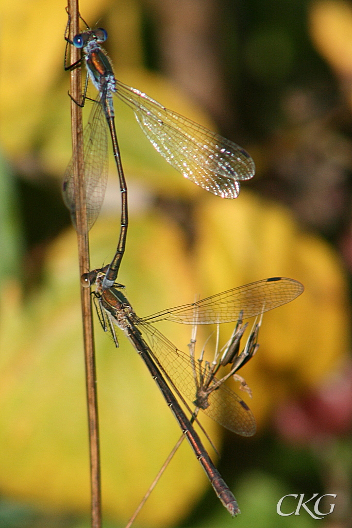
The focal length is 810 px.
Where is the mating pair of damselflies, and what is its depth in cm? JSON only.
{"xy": [111, 298], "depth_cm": 10.5}
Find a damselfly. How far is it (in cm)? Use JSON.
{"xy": [162, 133], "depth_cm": 12.2}
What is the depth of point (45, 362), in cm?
14.0
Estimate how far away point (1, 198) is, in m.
0.134
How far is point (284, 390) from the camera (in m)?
0.154
